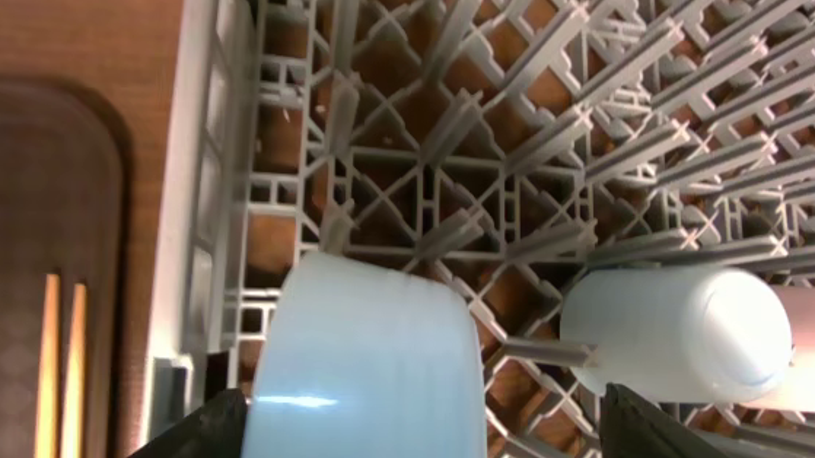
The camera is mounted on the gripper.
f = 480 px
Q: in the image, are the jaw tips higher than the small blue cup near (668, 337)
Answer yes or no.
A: no
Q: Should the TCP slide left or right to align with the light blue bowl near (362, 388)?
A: left
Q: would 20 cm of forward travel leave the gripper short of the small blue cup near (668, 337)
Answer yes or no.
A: no
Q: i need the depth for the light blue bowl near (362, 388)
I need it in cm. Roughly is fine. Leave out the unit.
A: 8
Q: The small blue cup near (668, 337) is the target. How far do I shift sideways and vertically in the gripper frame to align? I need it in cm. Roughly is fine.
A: 10 right and 4 down
